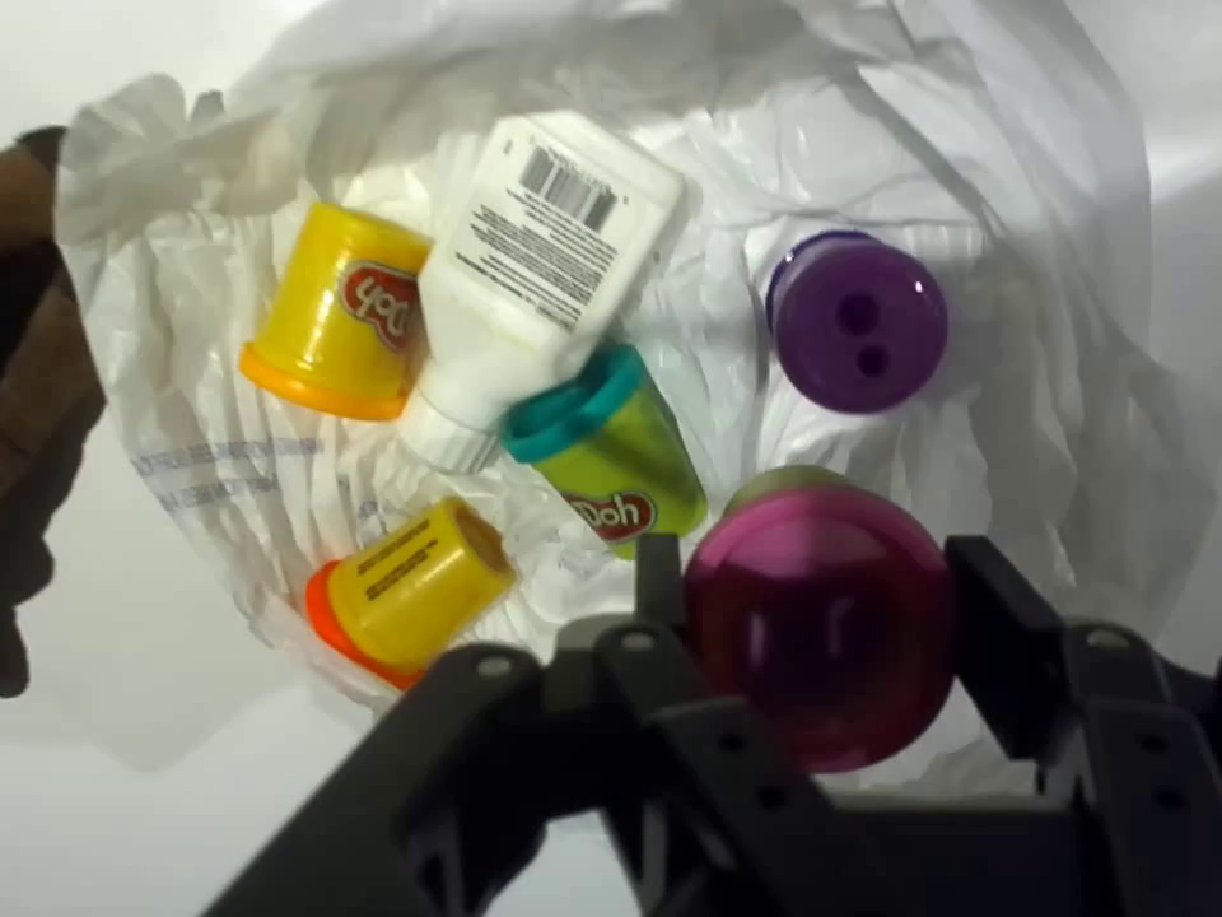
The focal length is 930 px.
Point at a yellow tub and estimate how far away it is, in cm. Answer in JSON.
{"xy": [335, 311], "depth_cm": 27.5}
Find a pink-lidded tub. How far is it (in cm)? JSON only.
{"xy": [812, 624], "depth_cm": 16.5}
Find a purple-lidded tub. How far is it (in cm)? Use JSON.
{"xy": [861, 330], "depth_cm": 24.8}
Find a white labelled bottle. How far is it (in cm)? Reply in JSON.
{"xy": [540, 241], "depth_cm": 26.7}
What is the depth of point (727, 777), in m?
0.090
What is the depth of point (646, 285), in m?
0.286
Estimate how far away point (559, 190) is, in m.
0.262
